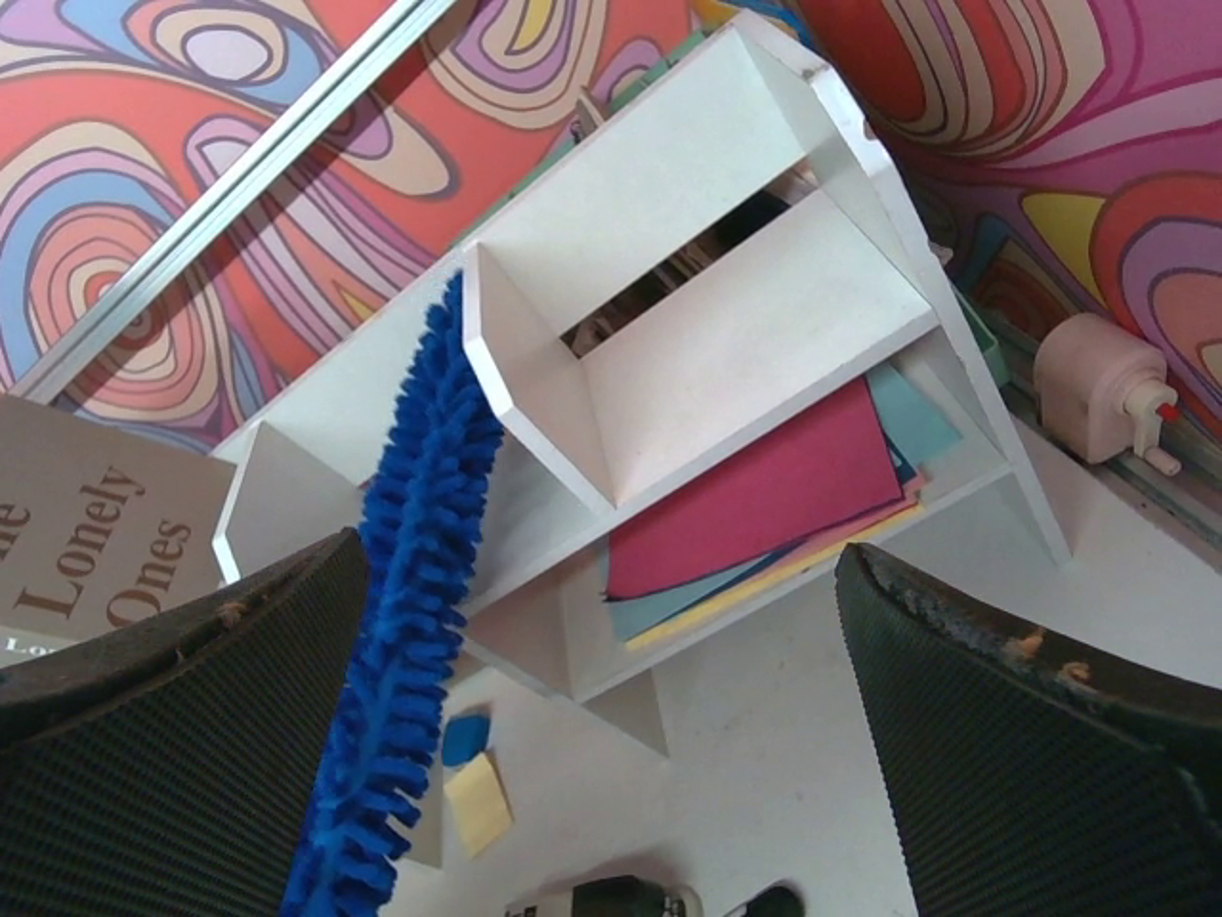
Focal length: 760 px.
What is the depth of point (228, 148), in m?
0.661
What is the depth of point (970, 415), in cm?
44.3
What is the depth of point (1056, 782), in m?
0.078
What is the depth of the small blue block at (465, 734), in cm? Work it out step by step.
Real size ≈ 4.4 cm
Edges: (465, 715), (465, 763)
Size in pixels = 763 - 715 = 48 px
Distance = focal length * real size / size in pixels = 760 * 4.4 / 48 = 69.7 cm
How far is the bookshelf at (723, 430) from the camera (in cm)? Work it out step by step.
Real size ≈ 32.7 cm
Edges: (469, 637), (934, 260)
Size in pixels = sqrt((934 - 469)^2 + (637 - 260)^2) = 599 px
Distance = focal length * real size / size in pixels = 760 * 32.7 / 599 = 41.5 cm
